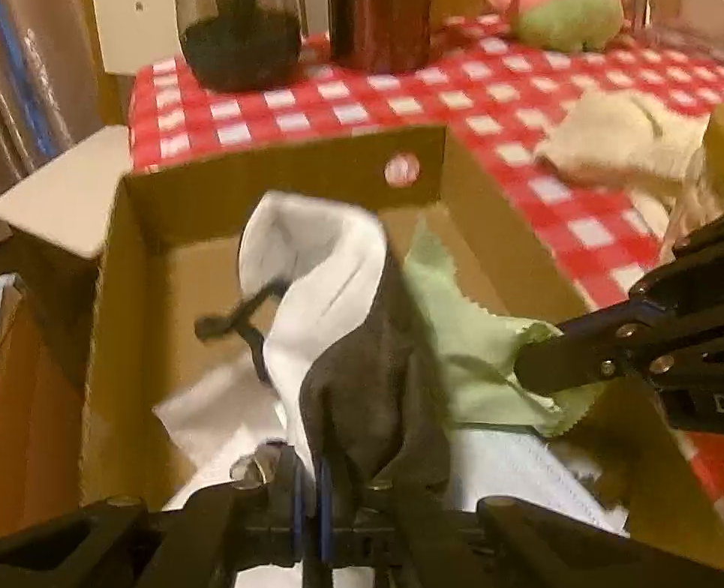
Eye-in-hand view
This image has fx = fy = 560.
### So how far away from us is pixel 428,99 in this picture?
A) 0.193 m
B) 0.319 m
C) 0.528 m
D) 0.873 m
C)

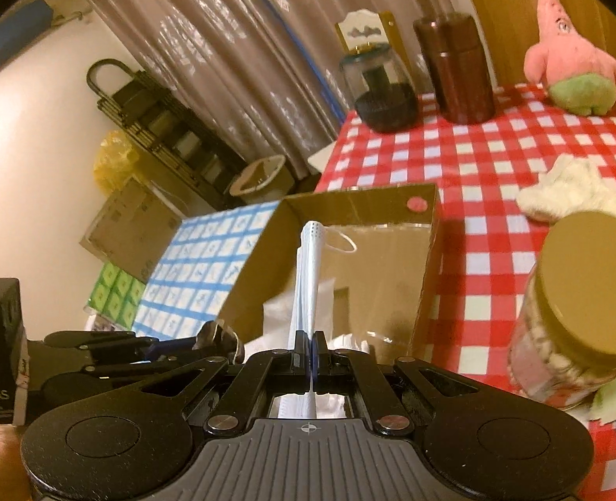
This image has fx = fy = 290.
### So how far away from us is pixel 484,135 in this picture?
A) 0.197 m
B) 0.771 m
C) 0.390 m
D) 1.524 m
C)

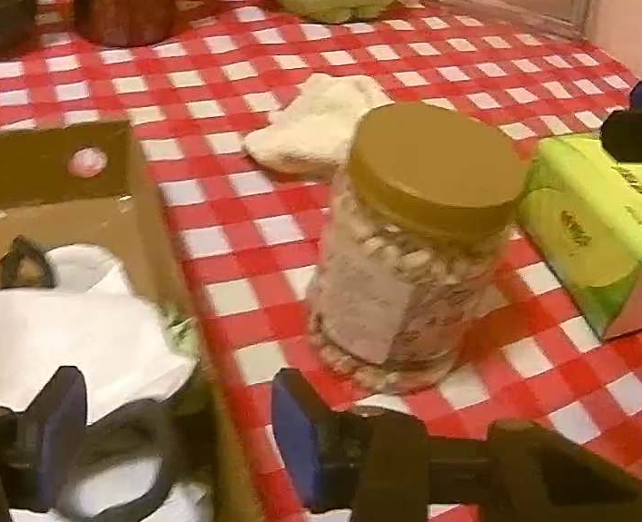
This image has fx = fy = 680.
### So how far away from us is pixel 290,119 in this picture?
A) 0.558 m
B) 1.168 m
A)

